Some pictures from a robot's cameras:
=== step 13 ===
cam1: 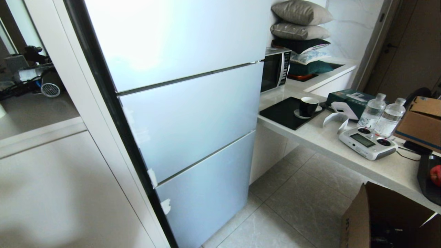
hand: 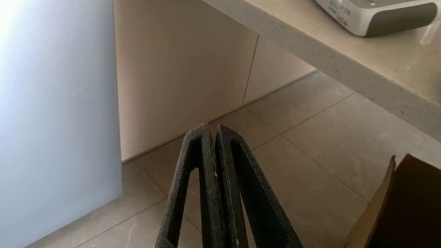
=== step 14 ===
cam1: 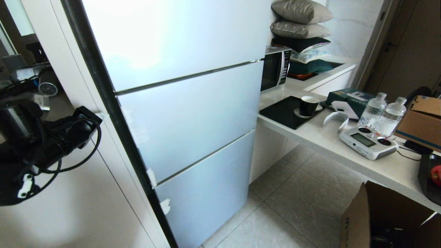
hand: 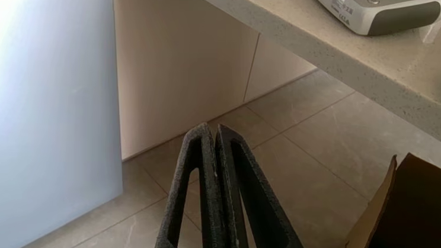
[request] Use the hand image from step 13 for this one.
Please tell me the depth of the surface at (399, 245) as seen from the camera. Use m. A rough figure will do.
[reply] The camera is separated from the surface at (399, 245) by 1.13 m.
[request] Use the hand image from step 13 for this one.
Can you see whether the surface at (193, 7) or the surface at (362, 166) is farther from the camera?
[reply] Of the pair the surface at (193, 7) and the surface at (362, 166), the one farther out is the surface at (362, 166).
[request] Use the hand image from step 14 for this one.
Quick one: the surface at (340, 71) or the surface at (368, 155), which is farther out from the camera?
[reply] As for the surface at (368, 155) and the surface at (340, 71), the farther away is the surface at (368, 155).
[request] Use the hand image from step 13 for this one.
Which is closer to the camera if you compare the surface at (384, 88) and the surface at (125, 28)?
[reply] Of the surface at (384, 88) and the surface at (125, 28), the lower depth value goes to the surface at (384, 88).
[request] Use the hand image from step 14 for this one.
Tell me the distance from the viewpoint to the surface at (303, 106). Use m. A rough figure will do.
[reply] The surface at (303, 106) is at a depth of 1.76 m.
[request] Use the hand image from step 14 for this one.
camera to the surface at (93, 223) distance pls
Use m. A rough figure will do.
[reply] The picture puts the surface at (93, 223) at a depth of 1.17 m.
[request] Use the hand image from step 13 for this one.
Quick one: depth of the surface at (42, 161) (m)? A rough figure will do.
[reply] Judging by eye, the surface at (42, 161) is 0.93 m from the camera.
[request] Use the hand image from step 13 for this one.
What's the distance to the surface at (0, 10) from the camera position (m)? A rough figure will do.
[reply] From the lens, the surface at (0, 10) is about 0.67 m away.
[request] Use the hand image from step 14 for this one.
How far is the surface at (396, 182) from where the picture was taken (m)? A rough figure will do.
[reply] The surface at (396, 182) is at a depth of 1.06 m.
